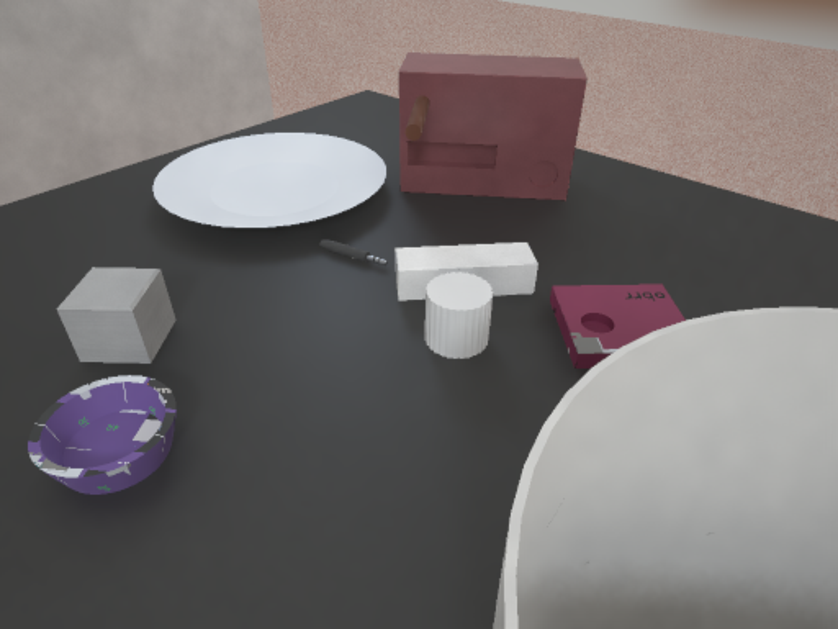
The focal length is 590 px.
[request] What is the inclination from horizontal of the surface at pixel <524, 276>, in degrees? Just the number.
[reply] 90
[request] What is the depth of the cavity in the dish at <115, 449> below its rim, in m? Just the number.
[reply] 0.013
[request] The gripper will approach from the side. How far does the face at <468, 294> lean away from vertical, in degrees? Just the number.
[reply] 90
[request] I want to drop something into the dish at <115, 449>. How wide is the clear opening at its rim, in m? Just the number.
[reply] 0.046
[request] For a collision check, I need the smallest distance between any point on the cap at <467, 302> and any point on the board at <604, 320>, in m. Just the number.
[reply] 0.040
